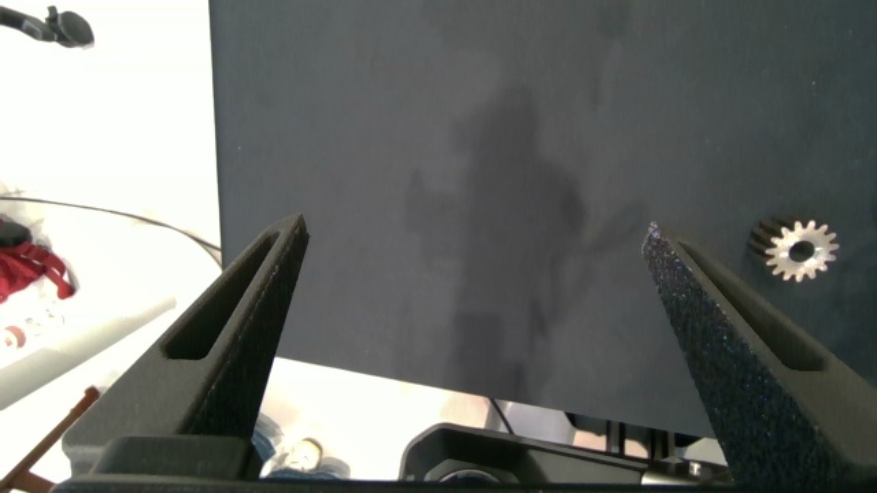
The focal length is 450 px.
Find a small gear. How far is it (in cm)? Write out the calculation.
Location: (796, 247)
Opposite edges: (790, 278), (796, 220)
Apparent span = sqrt((796 - 790)^2 + (278 - 220)^2) = 58 px
Real span ≈ 3.9 cm
Depth = focal length * real span / apparent span = 450 * 3.9 / 58 = 30.3 cm
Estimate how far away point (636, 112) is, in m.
0.304
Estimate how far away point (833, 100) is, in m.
0.284
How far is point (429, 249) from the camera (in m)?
0.357
